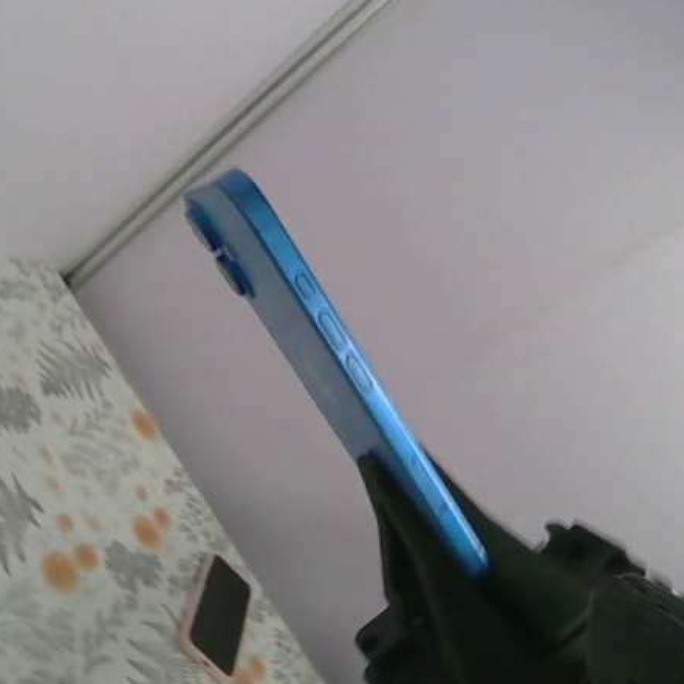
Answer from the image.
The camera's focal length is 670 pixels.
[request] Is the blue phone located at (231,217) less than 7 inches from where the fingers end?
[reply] Yes
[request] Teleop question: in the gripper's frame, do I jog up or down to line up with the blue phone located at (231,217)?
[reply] Up
